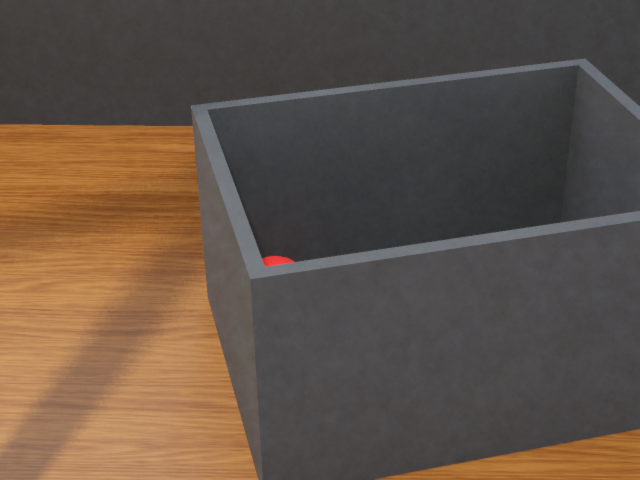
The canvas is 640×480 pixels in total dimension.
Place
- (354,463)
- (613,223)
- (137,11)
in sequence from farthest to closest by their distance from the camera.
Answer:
1. (137,11)
2. (354,463)
3. (613,223)

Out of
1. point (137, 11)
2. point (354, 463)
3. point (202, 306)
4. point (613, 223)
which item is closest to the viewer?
point (613, 223)

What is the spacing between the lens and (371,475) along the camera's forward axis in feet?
3.065

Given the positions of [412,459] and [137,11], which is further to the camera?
[137,11]

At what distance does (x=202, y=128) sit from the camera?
3.305 feet

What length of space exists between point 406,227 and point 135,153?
1.450 ft

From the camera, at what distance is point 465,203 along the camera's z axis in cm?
116.6

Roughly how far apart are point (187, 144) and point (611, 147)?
60.1 centimetres

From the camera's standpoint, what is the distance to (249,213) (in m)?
1.110

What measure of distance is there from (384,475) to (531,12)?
832mm

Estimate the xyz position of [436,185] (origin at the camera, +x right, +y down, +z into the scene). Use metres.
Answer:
(0.120, -0.056, 1.146)

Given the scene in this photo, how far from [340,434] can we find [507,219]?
0.386 meters

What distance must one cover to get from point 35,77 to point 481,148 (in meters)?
0.787

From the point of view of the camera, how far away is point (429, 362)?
88.4cm

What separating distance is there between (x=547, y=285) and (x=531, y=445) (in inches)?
6.60

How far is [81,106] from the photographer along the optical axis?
5.461 feet

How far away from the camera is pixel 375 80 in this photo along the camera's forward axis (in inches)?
63.59

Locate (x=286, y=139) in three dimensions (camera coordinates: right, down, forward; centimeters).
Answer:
(-3.2, -9.7, 107.7)

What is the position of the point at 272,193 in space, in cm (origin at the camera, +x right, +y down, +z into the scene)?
(-4.7, -4.6, 110.4)

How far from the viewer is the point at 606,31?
1.556 m

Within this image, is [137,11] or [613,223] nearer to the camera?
[613,223]

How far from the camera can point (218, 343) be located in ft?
3.609
